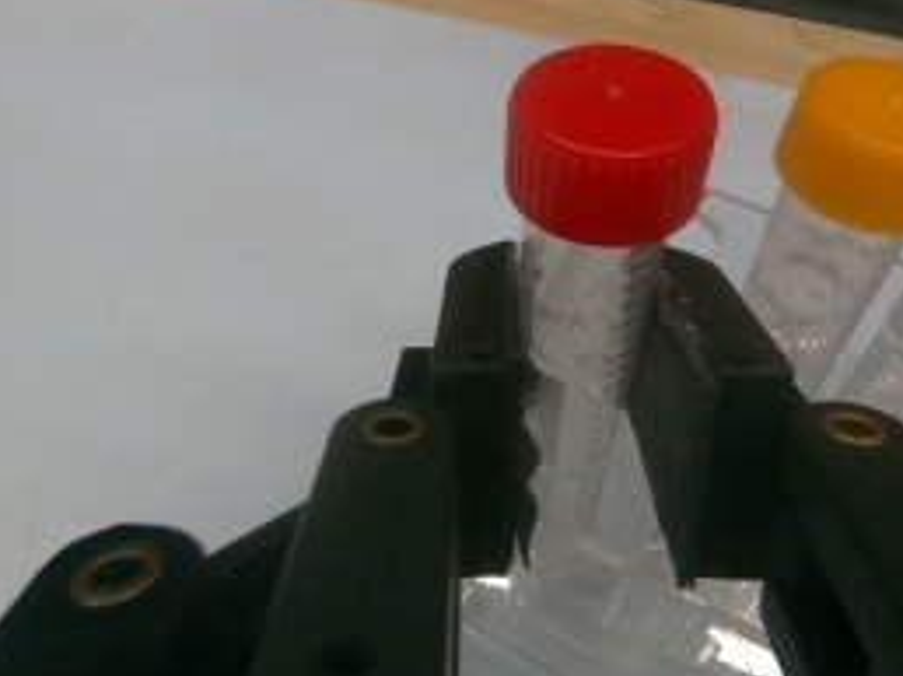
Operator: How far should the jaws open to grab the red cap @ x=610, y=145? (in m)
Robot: 0.018 meters
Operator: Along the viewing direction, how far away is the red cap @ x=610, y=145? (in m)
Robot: 0.064 meters
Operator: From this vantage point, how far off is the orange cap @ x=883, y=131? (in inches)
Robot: 3.2 inches
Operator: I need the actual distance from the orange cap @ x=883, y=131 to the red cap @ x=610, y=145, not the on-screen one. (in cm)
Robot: 3.6 centimeters
